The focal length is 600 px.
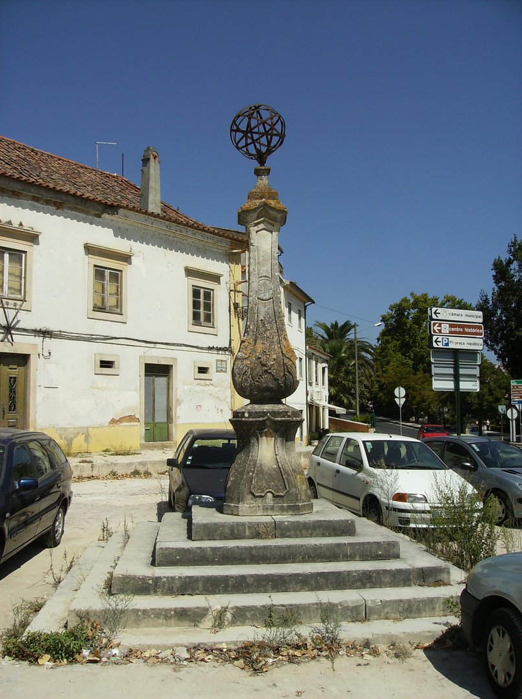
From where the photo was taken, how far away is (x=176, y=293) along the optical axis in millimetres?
21030

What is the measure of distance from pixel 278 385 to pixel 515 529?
4.76 metres

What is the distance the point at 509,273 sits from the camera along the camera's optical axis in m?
35.2

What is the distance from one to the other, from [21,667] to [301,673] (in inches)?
75.6

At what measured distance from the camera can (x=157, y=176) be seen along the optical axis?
22.3 metres

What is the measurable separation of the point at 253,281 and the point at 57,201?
12.9 meters

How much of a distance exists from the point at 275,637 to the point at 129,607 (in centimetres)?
116

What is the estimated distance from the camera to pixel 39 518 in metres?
7.13

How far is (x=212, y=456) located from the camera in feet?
31.2

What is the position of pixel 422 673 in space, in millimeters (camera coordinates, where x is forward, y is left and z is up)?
(4126, -1107, -2221)

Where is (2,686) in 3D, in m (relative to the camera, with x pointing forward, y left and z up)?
(3.87, 1.66, -2.16)

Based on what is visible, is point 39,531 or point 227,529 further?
point 39,531

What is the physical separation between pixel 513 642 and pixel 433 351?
34.8 ft

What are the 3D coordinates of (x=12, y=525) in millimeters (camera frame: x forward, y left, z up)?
(6170, 2548, -1806)

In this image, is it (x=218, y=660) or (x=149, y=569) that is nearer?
(x=218, y=660)

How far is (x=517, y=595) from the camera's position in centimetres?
372

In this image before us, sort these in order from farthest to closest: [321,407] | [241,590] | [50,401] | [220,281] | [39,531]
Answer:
[321,407] > [220,281] > [50,401] > [39,531] > [241,590]

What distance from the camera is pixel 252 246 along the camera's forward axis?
694 cm

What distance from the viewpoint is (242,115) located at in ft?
23.7

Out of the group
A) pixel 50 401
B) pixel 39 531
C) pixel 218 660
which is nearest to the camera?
pixel 218 660

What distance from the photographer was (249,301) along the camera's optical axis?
687cm

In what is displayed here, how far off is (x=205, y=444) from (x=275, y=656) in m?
5.69

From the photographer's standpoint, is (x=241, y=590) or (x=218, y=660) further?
(x=241, y=590)
